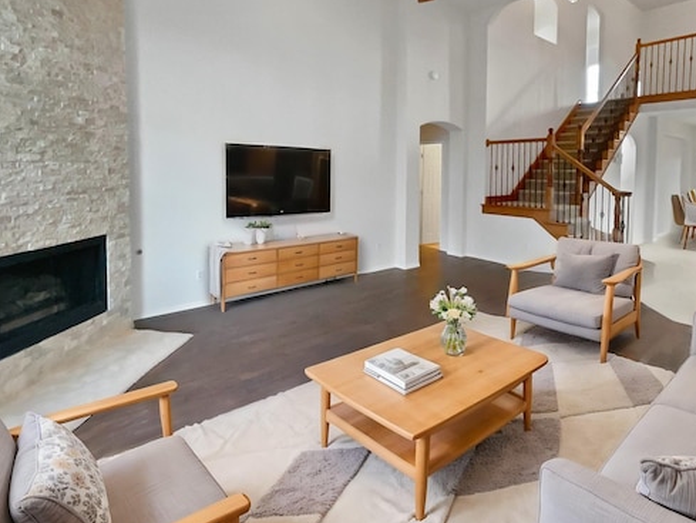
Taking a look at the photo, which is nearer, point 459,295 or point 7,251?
point 459,295

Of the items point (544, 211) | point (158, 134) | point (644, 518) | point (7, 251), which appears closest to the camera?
point (644, 518)

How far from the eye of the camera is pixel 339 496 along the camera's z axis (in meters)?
2.15

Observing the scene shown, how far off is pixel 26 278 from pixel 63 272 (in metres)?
0.37

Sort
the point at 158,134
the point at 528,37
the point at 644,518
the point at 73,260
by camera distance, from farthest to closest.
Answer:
the point at 528,37
the point at 158,134
the point at 73,260
the point at 644,518

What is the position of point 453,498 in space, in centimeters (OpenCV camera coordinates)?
(48, 106, 212)

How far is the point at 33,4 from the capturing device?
3.26 metres

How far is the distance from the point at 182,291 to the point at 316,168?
87.6 inches

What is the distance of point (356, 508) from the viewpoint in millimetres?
2080

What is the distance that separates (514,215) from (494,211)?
37 cm

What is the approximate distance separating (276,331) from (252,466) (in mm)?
2062

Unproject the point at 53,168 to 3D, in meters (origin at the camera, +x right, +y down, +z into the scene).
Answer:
(-2.16, -0.69, 3.54)

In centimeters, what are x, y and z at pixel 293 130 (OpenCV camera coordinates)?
(-66, -164, 580)

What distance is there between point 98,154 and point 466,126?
5744mm

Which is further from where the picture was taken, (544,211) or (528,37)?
(528,37)

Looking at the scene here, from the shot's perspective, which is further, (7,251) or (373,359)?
(7,251)

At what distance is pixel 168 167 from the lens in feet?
15.8

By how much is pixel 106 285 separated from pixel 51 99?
63.0 inches

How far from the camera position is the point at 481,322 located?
4521mm

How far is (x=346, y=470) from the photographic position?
7.62 ft

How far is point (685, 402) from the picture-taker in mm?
2058

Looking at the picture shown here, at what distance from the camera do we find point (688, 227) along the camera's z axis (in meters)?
8.89

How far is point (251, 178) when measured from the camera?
213 inches
